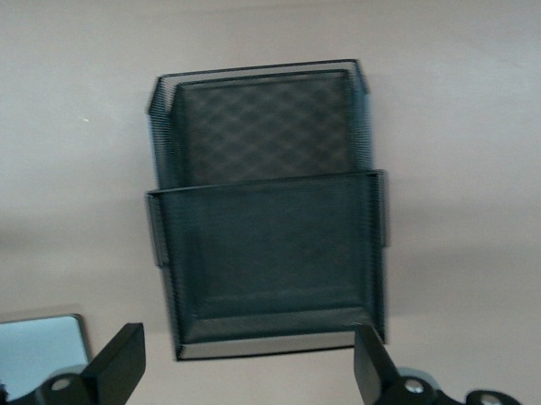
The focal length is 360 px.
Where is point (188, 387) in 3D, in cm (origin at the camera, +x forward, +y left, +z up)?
(58.7, 13.5, -30.5)

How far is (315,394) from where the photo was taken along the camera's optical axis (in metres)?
0.59

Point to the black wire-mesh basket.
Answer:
(270, 212)

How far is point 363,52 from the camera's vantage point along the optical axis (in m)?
0.50

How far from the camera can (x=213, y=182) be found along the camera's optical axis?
0.53 m

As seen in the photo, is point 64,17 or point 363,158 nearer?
point 363,158

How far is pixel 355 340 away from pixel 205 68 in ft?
1.49

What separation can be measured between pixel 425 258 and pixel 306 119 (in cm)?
27.9

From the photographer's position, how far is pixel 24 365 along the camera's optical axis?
1.900 feet

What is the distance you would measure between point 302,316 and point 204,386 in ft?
0.78

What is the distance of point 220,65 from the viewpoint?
1.650 feet

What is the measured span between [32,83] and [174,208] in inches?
12.04

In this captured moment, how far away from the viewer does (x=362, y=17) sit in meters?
0.49

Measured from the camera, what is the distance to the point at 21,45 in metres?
0.50

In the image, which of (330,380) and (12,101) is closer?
(12,101)

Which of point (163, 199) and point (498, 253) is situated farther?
point (498, 253)

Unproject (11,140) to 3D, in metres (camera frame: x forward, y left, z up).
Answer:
(0.525, 0.379, 0.091)

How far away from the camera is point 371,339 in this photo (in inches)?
5.21
